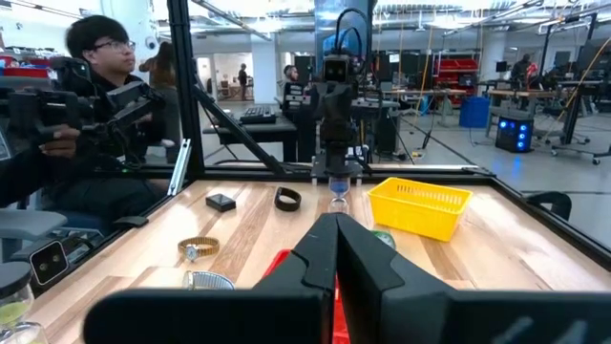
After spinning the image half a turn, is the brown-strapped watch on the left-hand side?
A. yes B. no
B. no
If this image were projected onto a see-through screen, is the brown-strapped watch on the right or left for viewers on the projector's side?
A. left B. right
A. left
